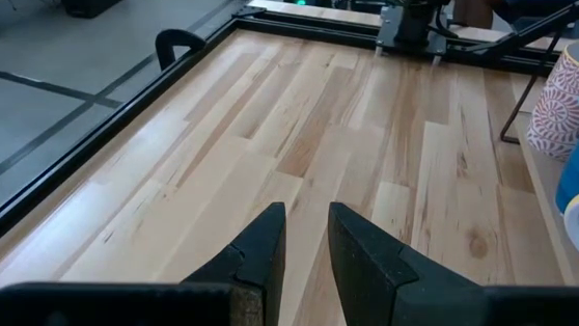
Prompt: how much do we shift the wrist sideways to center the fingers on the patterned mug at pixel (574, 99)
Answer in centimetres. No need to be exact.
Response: right 28 centimeters

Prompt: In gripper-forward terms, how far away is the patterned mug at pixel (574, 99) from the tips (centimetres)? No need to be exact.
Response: around 23 centimeters

